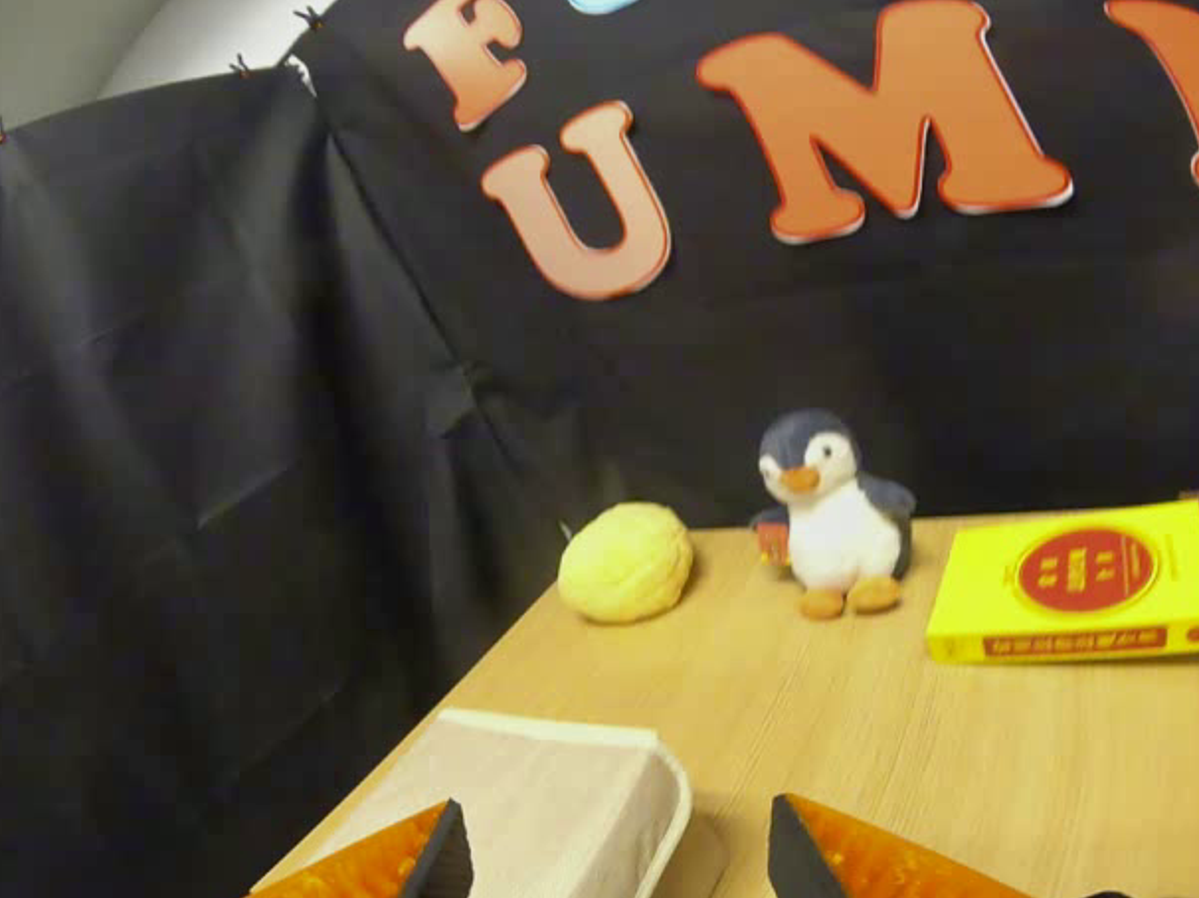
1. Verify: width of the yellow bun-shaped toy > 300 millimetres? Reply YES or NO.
NO.
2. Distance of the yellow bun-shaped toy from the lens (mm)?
750 millimetres or so.
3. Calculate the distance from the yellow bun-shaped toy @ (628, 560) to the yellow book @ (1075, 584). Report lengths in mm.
About 481 millimetres apart.
